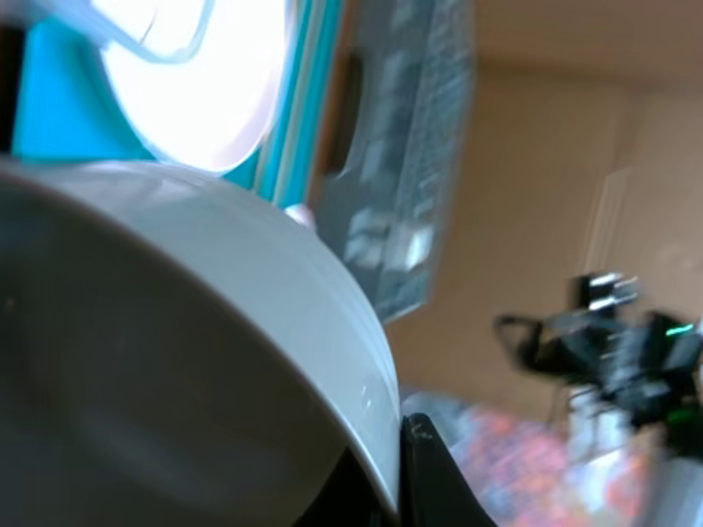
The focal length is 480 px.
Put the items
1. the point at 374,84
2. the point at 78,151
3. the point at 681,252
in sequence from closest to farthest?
the point at 78,151 → the point at 374,84 → the point at 681,252

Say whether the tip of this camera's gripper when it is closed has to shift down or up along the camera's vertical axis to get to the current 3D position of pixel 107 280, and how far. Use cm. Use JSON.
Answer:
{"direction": "up", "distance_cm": 3.0}

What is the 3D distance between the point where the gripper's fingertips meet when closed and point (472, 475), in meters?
1.12

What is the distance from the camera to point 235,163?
0.35m

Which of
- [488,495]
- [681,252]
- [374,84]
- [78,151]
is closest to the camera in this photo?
[78,151]

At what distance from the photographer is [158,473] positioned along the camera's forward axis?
0.14 metres

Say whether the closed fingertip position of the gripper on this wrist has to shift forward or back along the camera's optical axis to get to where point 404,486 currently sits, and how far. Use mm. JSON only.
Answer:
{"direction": "back", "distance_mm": 25}

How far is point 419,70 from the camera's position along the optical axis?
22.09 inches

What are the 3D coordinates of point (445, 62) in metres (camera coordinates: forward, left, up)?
(0.760, -0.154, 0.327)

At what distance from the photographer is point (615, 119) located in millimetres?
1016

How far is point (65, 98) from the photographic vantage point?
0.782 feet

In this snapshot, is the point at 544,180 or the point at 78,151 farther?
the point at 544,180

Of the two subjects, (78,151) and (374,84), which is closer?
(78,151)

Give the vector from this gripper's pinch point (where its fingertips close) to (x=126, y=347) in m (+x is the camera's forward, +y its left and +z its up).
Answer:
(0.039, 0.068, 0.011)

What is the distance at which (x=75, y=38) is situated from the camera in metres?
0.24

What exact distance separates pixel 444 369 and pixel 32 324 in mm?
1036

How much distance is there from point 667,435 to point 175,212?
59.1 cm

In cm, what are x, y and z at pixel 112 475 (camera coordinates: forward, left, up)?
(13.4, 6.4, -5.7)

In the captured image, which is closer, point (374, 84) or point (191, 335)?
point (191, 335)

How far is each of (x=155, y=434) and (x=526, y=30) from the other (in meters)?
0.96

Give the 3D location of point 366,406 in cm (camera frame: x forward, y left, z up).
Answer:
(7.1, -0.2, -2.1)

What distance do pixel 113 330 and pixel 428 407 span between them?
1.05 m

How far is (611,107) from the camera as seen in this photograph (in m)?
1.02

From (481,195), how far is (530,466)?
635 millimetres

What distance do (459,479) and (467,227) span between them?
41.68 inches

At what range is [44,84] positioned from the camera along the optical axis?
0.746 ft

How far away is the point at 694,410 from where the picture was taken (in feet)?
1.56
